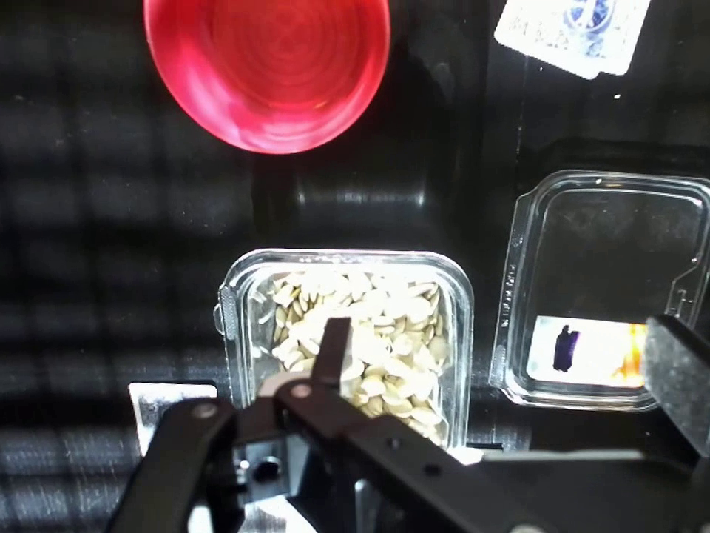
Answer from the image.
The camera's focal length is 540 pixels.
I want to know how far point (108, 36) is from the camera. Maybe 33.5 centimeters.
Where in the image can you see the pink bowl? (278, 73)
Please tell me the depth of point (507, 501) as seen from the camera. Its depth is about 7.3 centimeters.
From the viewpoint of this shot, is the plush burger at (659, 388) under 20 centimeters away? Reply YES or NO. I can't spot any plush burger.
